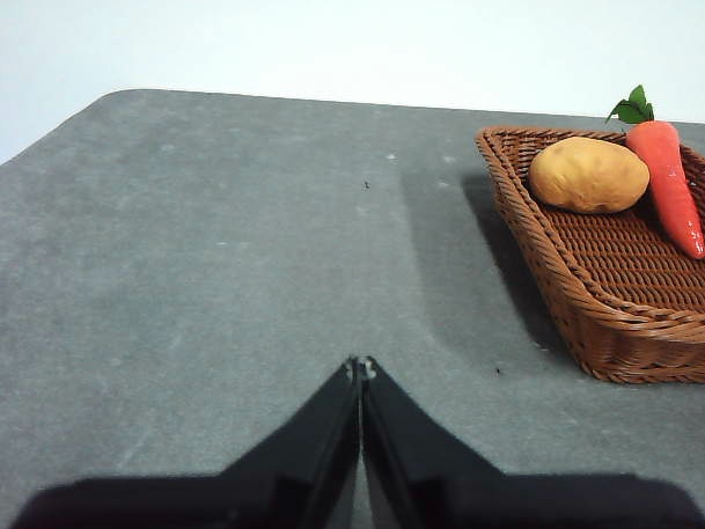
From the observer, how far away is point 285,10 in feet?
2.210

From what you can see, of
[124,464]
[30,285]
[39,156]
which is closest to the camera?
[124,464]

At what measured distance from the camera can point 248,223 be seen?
42.8 cm

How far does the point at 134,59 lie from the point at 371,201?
432mm

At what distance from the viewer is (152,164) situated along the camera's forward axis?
1.689ft

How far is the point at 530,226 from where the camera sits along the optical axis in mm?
330

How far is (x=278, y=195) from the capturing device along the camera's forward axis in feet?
1.567

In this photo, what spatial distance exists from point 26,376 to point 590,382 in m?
0.307

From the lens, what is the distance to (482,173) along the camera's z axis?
0.552 meters

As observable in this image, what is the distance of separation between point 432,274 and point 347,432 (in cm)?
28.6

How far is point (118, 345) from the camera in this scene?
0.988 feet

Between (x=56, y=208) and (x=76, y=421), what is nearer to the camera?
(x=76, y=421)

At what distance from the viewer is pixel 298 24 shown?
68.4 centimetres

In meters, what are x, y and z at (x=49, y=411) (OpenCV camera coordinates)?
(-0.148, 0.072, 0.260)

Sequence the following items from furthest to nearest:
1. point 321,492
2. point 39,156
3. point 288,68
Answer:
point 288,68
point 39,156
point 321,492

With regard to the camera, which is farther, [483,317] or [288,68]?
[288,68]

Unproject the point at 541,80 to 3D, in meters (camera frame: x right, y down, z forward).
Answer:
(0.263, -0.256, 0.733)

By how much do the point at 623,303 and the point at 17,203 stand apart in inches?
17.62

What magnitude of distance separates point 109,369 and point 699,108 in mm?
842

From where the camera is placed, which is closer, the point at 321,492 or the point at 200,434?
the point at 321,492

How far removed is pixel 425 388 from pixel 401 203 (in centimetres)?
23.0

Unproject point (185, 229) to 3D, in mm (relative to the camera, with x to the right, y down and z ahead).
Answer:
(-130, -27, 415)

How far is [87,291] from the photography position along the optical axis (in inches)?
13.47
